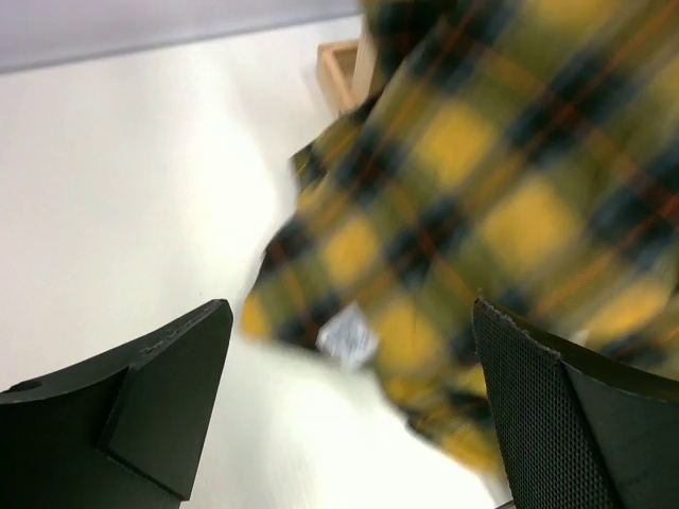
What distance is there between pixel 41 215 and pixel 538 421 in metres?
0.555

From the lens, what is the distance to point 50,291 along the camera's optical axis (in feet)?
1.432

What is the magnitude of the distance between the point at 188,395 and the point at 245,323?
315 millimetres

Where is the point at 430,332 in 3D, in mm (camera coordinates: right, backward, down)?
(68, -332, 62)

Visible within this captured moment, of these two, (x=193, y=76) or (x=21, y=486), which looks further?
(x=193, y=76)

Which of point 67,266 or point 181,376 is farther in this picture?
point 67,266

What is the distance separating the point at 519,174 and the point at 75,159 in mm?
515

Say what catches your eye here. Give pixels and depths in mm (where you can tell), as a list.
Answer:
- blurred shirt (499, 180): 289 mm
- small white label (345, 338)

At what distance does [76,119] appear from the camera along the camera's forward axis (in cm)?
54.1

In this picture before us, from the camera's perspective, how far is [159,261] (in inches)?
18.21

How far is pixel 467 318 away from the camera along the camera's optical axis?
0.311 meters

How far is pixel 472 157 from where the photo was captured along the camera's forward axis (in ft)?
0.992

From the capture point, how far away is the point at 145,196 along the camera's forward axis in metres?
0.498

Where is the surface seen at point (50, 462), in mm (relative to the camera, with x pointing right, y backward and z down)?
(-46, -63, 32)

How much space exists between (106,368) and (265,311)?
0.334m

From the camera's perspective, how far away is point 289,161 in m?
0.540

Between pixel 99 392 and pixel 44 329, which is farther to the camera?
pixel 44 329

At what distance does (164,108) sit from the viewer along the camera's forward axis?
56.1cm
